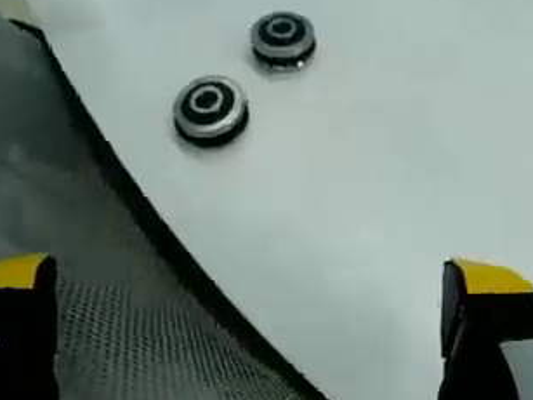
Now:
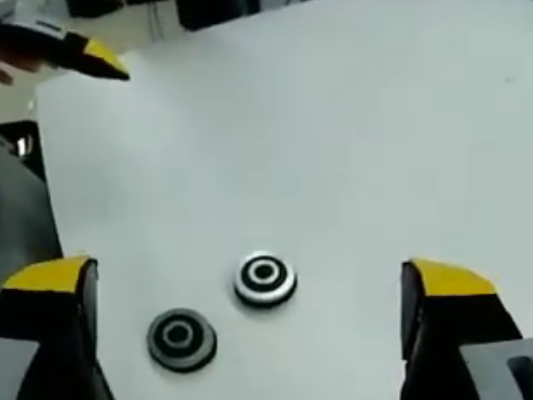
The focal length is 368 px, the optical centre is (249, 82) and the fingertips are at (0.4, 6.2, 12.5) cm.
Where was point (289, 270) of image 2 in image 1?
[306, 30]
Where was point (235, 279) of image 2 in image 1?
[252, 42]
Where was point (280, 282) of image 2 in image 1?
[300, 37]
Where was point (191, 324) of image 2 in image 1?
[220, 88]
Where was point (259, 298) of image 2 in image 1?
[281, 54]
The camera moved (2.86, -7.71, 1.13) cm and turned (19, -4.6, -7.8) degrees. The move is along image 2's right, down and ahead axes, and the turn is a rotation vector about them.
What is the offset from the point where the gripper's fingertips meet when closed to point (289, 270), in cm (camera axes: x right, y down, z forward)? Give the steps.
Match in image 1: (306, 30)
Lens distortion: too large to triangulate
Depth ≈ 22.1 cm
Right of the camera ≈ 2.6 cm
Down from the camera ≈ 12.5 cm
From the fingertips = (right, down, depth) - fingertips = (2.6, 12.5, 22.1) - (0.4, 6.2, 12.5) = (2.2, 6.3, 9.6) cm
Between the fingers? no
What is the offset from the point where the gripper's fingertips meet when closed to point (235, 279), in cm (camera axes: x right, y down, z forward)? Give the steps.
Match in image 1: (252, 42)
Lens distortion: too large to triangulate
Depth ≈ 22.0 cm
Right of the camera ≈ -1.0 cm
Down from the camera ≈ 13.1 cm
From the fingertips = (right, down, depth) - fingertips = (-1.0, 13.1, 22.0) - (0.4, 6.2, 12.5) = (-1.4, 6.9, 9.5) cm
Between the fingers? no
